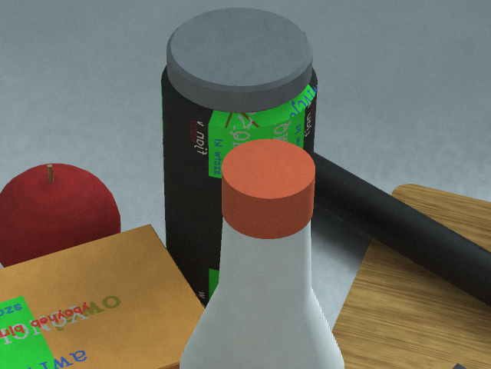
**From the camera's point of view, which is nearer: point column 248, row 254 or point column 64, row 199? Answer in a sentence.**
Comparing how far point column 248, row 254 and point column 64, row 199 are from the camera, the nearer is point column 248, row 254.

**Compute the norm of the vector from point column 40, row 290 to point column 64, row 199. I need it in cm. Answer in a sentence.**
A straight line from point column 40, row 290 to point column 64, row 199 would be 6.4cm long.

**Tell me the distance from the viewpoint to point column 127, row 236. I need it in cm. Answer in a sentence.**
Point column 127, row 236 has a depth from the camera of 67.8cm.

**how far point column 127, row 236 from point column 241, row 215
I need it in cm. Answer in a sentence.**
The segment joining point column 127, row 236 and point column 241, row 215 has a length of 24.4cm.

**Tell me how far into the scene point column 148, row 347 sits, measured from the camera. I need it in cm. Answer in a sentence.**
Point column 148, row 347 has a depth from the camera of 62.2cm.

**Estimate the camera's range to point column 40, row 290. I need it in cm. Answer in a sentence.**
Measured from the camera, point column 40, row 290 is 64.8cm away.

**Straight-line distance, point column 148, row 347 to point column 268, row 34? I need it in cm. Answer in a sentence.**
The estimated distance from point column 268, row 34 to point column 148, row 347 is 15.5cm.

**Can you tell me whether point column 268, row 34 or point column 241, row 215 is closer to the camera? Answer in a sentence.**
Looking at point column 268, row 34 and point column 241, row 215, what sits nearer the lens is point column 241, row 215.

